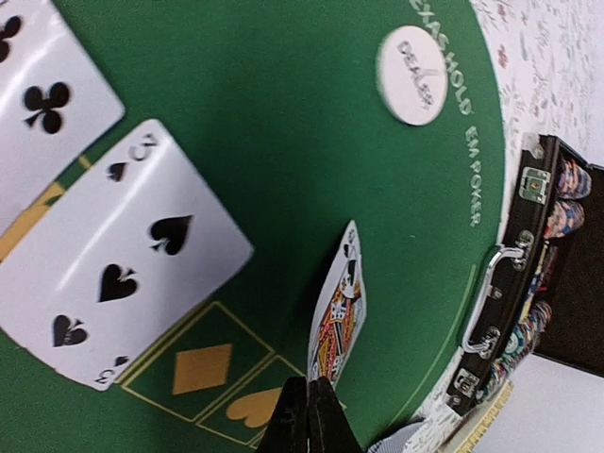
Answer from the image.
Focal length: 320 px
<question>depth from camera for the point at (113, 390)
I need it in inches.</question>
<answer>3.9 inches</answer>
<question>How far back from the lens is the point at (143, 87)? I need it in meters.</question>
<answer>0.080 meters</answer>
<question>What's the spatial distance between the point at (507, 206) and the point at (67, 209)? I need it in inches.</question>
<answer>11.3 inches</answer>
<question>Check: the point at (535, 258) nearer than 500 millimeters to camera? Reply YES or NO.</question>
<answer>YES</answer>
